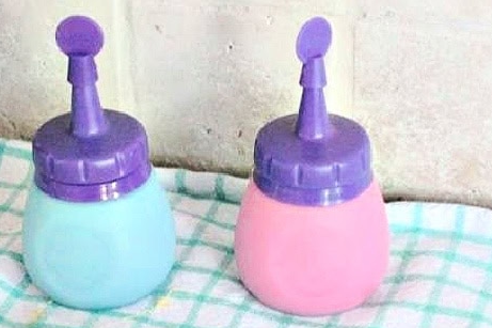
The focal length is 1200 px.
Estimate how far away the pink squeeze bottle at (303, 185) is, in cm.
56.4
